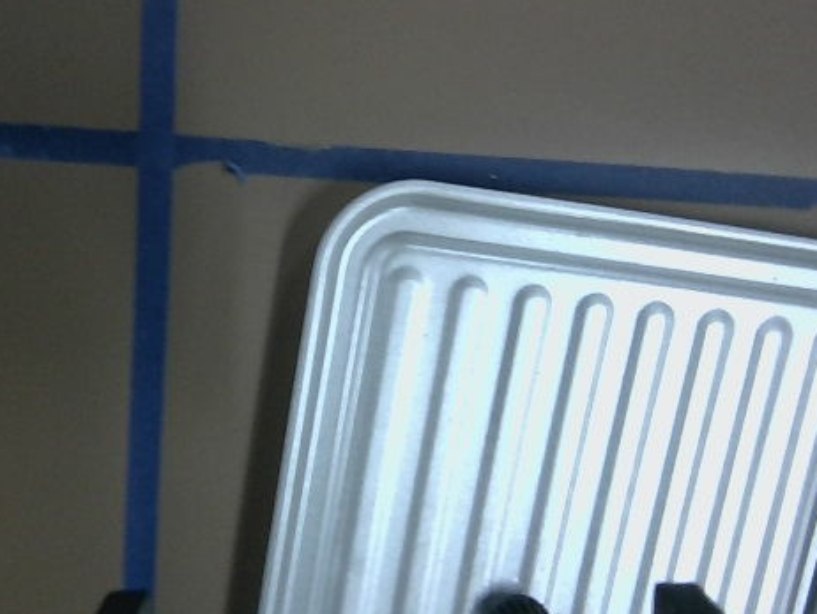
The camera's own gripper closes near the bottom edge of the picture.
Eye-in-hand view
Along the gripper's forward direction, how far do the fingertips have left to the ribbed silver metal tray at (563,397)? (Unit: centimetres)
Roughly 10.1 cm ahead of the tips.
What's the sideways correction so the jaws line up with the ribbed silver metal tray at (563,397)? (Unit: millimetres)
It comes to 59 mm to the right.
